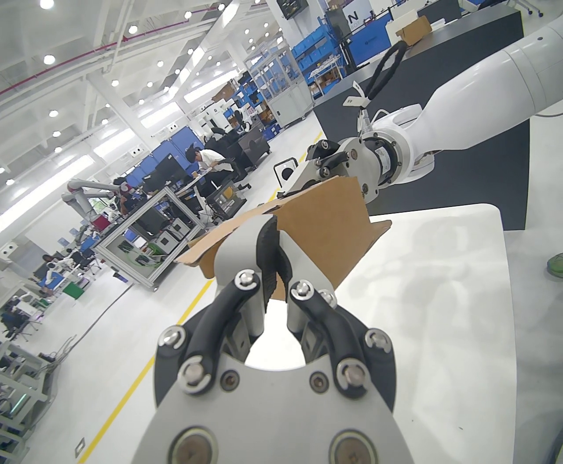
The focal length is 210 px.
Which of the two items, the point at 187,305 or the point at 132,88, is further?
the point at 132,88

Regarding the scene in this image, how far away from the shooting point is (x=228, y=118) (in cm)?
433.8

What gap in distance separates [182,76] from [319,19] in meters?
5.001

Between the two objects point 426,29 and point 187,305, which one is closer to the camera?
point 426,29

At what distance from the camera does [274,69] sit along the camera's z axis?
16.143 ft

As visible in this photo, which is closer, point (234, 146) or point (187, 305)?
point (187, 305)

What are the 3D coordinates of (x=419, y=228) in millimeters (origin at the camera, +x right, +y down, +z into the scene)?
(316, -12, 447)

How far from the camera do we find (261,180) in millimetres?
3524

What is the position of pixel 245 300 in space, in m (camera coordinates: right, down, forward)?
(-0.012, 0.028, 0.087)

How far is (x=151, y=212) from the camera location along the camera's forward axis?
3299 millimetres

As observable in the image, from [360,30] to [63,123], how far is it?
8.767m

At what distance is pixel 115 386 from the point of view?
5.791 ft

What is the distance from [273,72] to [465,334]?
621.6cm

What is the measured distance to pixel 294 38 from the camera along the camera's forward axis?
520.8cm

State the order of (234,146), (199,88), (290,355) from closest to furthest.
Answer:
(290,355) → (234,146) → (199,88)

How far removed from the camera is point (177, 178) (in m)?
2.915

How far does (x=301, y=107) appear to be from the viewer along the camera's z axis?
5.019 m

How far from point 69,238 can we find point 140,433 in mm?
7561

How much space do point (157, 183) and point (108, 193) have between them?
67.5cm

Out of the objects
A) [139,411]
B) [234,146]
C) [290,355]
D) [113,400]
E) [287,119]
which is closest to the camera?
[290,355]

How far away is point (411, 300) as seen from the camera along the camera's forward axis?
0.359m

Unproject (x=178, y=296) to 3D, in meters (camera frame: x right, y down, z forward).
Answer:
(-1.029, 0.679, 2.242)

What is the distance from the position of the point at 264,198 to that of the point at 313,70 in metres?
4.673
